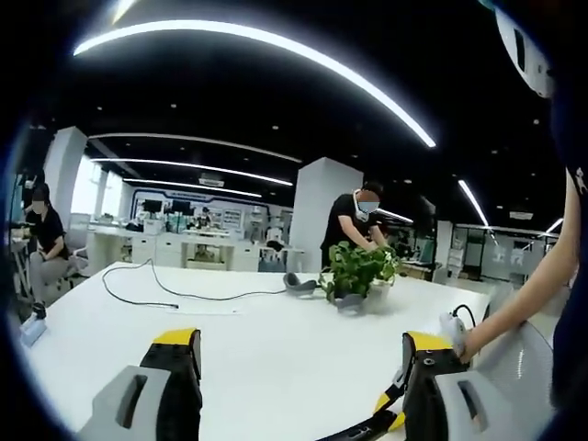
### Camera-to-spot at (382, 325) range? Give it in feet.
2.0ft

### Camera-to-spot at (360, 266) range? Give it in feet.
2.5ft

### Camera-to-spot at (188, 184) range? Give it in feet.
15.0ft

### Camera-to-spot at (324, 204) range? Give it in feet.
11.2ft

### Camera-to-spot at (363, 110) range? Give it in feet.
6.2ft

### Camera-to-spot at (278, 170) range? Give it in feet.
14.8ft

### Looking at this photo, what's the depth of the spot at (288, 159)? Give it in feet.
12.5ft

